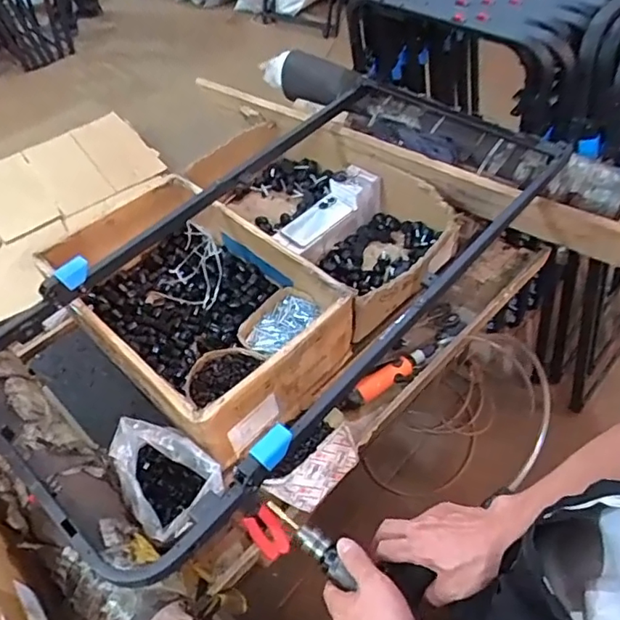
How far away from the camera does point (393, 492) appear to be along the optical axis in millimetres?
1593

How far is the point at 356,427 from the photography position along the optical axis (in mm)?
1020

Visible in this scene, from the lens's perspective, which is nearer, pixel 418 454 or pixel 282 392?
pixel 282 392

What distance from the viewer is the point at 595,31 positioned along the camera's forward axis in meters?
0.932

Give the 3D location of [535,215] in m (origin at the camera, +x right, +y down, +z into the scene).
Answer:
(0.441, -0.185, 1.079)

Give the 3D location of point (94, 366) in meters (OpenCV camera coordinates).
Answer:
(-0.429, 0.114, 1.100)

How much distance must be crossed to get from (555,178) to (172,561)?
916 millimetres

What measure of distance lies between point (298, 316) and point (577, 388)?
3.677 feet

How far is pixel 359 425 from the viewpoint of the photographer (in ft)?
3.351

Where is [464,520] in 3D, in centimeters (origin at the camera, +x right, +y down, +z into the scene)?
(17.3, 23.6, 61.8)

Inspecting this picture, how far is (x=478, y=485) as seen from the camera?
1571 mm

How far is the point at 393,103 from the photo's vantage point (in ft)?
4.168

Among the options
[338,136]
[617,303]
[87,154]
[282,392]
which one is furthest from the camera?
[87,154]

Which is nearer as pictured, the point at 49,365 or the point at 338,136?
the point at 49,365

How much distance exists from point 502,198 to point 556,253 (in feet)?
0.529

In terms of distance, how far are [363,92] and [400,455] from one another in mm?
1042

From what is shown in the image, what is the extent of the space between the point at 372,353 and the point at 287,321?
0.282m

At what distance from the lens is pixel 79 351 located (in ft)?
3.716

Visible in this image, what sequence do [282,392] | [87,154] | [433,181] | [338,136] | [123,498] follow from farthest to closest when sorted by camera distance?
1. [87,154]
2. [338,136]
3. [433,181]
4. [282,392]
5. [123,498]

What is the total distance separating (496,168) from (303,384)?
0.614 metres

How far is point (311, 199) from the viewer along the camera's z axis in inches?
53.62

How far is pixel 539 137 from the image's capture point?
1.089m

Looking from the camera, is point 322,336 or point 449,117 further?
point 449,117
